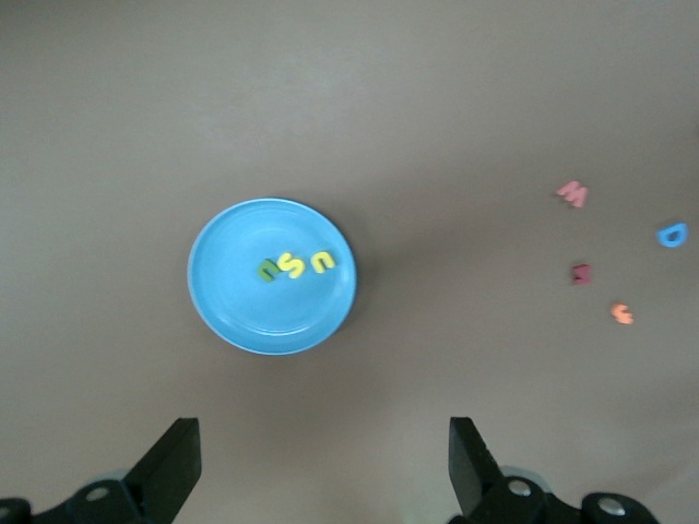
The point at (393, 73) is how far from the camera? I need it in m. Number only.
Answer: 0.474
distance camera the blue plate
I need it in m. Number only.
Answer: 0.522
